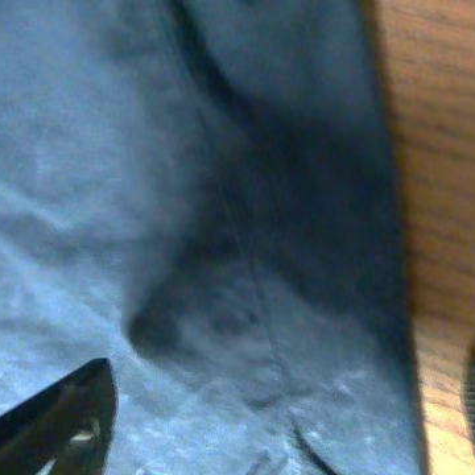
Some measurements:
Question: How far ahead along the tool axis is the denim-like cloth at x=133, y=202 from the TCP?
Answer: Only counting the approach direction, the denim-like cloth at x=133, y=202 is forward of the fingertip plane by 0.9 in.

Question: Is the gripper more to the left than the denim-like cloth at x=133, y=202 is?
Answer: no

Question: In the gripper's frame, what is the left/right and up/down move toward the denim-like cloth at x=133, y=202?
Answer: The sideways and vertical offset from the gripper's axis to the denim-like cloth at x=133, y=202 is 1.4 in to the left and 1.4 in up.

